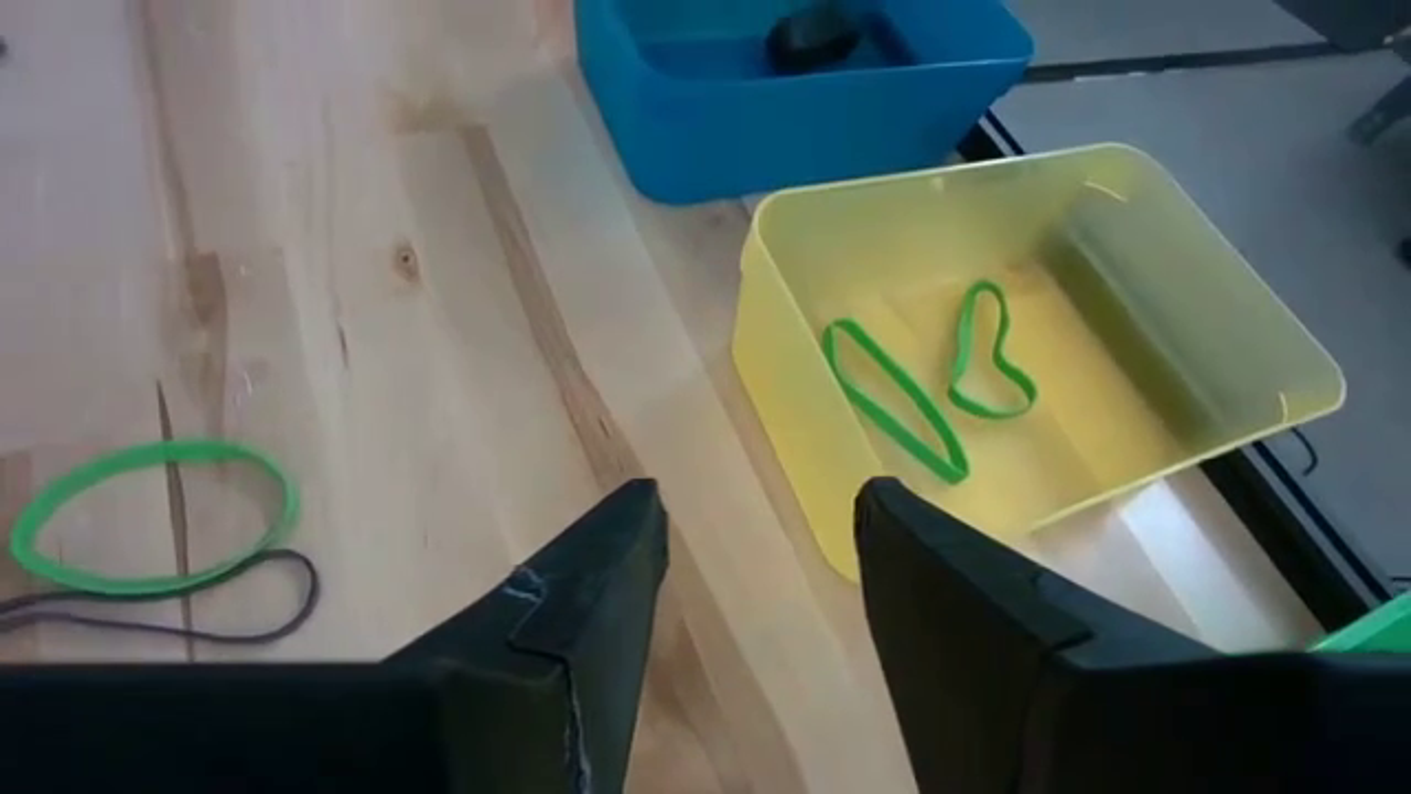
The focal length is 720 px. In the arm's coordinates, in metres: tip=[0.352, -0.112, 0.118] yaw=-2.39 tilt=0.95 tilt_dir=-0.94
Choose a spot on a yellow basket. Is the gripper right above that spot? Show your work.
Yellow basket: pixel (1178, 365)
Going straight down, the gripper lands at: (663, 678)
Gap right in the image ≈ 0.205 m
Gap up in the image ≈ 0.124 m
Image right, in the arm's axes = (cos(yaw), sin(yaw)) = (cos(-2.39), sin(-2.39)) = (-0.731, -0.683)
Image up, in the arm's axes = (-sin(yaw), cos(yaw)) = (0.683, -0.731)
Move = gap right × image right + gap up × image up = 0.205 × (-0.731, -0.683) + 0.124 × (0.683, -0.731) = (-0.065, -0.231) m
New position = tip + move = (0.352, -0.112) + (-0.065, -0.231) = (0.287, -0.343) m
Length of the move = √((-0.065)² + (-0.231)²) = 0.240 m
Lined up (within 0.02 m)? 0.240 ≥ 0.02, so no
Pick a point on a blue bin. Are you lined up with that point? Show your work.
Blue bin: pixel (728, 131)
Going straight down, the gripper lands at: (663, 678)
Gap right in the image ≈ 0.013 m
Gap up in the image ≈ 0.192 m
Image right, in the arm's axes = (cos(yaw), sin(yaw)) = (cos(-2.39), sin(-2.39)) = (-0.731, -0.683)
Image up, in the arm's axes = (-sin(yaw), cos(yaw)) = (0.683, -0.731)
Move = gap right × image right + gap up × image up = 0.013 × (-0.731, -0.683) + 0.192 × (0.683, -0.731) = (0.122, -0.149) m
New position = tip + move = (0.352, -0.112) + (0.122, -0.149) = (0.474, -0.261) m
Length of the move = √(0.122² + (-0.149)²) = 0.193 m
Lined up (within 0.02 m)? 0.193 ≥ 0.02, so no
